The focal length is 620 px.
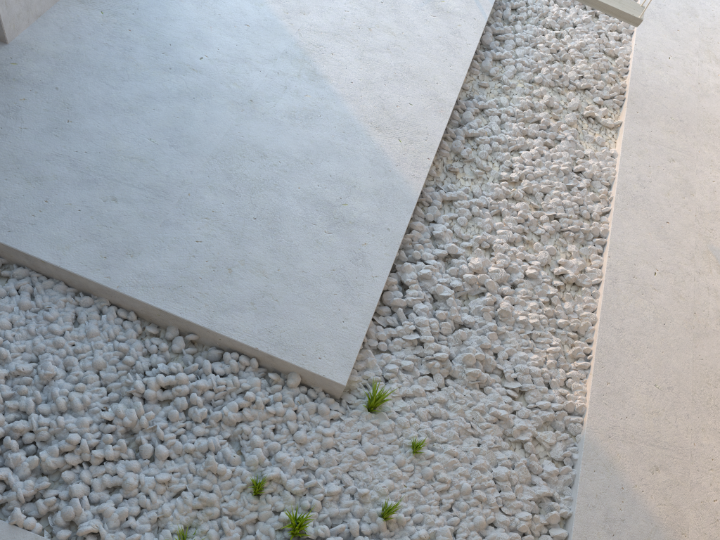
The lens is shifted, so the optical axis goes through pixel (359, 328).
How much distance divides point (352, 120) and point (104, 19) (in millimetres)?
1078

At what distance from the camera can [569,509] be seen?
78.9 inches

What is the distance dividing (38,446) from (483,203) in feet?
6.17

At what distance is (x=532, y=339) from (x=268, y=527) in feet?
3.97

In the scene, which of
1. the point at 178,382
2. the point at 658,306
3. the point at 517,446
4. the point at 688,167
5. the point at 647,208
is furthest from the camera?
the point at 688,167

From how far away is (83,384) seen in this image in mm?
1805

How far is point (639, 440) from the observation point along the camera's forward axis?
2.17m

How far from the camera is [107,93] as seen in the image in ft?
7.59

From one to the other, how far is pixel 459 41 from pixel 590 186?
956mm

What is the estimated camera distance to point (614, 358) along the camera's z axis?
2.33 metres

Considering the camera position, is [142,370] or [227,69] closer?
[142,370]

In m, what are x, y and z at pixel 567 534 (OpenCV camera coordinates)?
(0.65, 0.65, 1.95)

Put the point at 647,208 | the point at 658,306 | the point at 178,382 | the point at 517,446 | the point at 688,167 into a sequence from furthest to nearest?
the point at 688,167, the point at 647,208, the point at 658,306, the point at 517,446, the point at 178,382

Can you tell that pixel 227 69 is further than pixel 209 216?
Yes

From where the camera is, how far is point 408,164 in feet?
8.22

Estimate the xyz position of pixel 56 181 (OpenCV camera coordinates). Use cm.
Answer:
(-101, -49, 207)

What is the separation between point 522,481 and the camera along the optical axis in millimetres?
2020

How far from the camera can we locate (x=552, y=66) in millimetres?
3242

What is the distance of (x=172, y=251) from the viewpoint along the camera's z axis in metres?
2.04

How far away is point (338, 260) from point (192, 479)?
2.90ft

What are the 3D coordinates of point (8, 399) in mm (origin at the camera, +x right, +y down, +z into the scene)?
(-994, 199, 1753)

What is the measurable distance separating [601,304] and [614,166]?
2.93ft

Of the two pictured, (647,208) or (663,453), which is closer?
(663,453)
